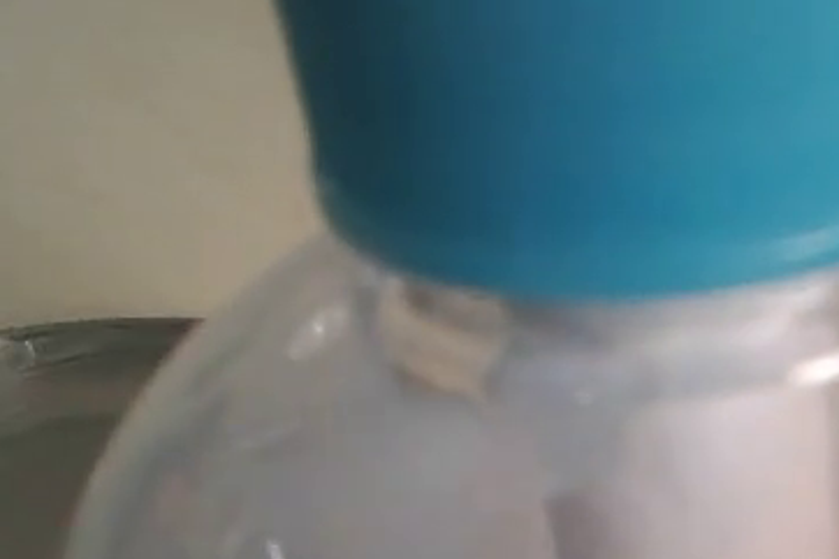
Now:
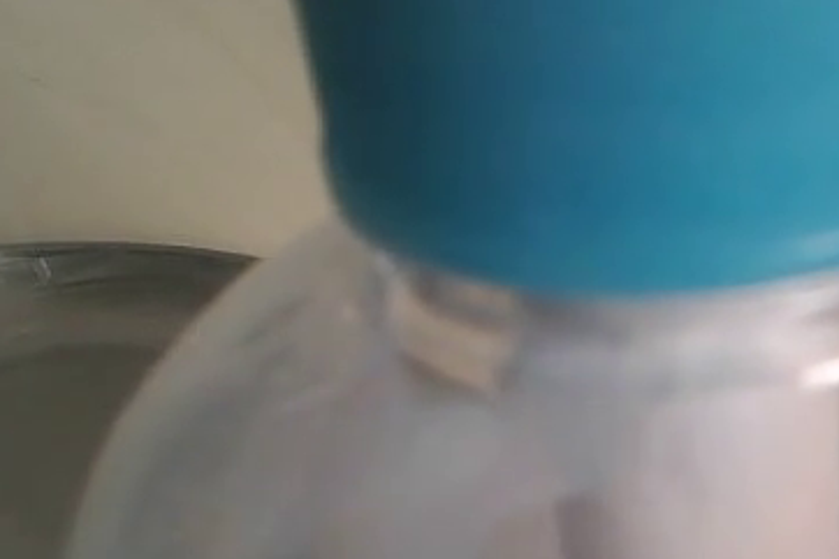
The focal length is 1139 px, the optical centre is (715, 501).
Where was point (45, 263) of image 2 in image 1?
[30, 345]
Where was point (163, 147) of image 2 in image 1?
[141, 235]
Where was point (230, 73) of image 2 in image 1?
[202, 165]
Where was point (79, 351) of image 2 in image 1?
[66, 419]
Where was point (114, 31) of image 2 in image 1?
[93, 138]
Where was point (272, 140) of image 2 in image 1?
[243, 220]
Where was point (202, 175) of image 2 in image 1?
[178, 256]
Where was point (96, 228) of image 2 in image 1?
[80, 311]
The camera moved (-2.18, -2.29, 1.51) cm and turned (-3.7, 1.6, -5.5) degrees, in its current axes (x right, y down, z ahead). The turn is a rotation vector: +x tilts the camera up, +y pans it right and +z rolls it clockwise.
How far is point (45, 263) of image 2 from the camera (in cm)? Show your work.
In image 1: (30, 345)
Lens distortion: too large to triangulate
Depth by eye ≈ 32.8 cm
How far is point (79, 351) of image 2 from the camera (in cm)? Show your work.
In image 1: (66, 419)
Lens distortion: too large to triangulate
Depth by eye ≈ 31.3 cm
